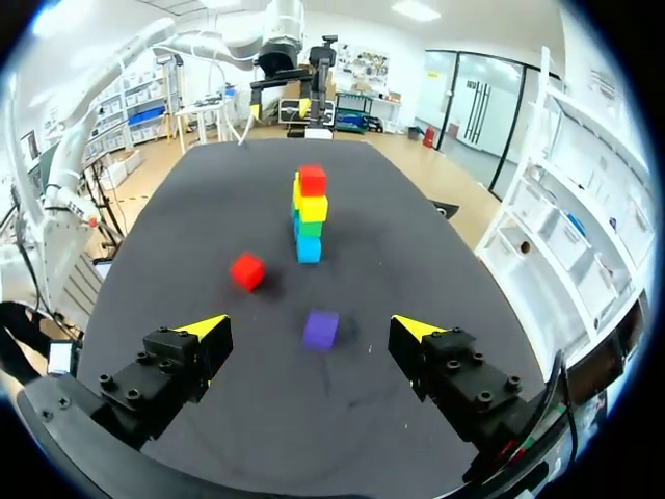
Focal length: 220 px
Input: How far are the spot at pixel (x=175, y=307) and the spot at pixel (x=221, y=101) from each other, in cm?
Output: About 258.6 centimeters apart.
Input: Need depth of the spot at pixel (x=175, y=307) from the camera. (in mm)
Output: Depth: 227 millimeters.
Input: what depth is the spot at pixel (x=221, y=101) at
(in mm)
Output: Around 1950 millimeters.
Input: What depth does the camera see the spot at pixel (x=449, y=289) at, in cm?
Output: I'd estimate 28.6 centimeters.
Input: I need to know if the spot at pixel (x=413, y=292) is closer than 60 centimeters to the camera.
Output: Yep
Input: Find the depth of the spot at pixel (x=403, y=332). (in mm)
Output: It's roughly 93 millimeters from the lens.
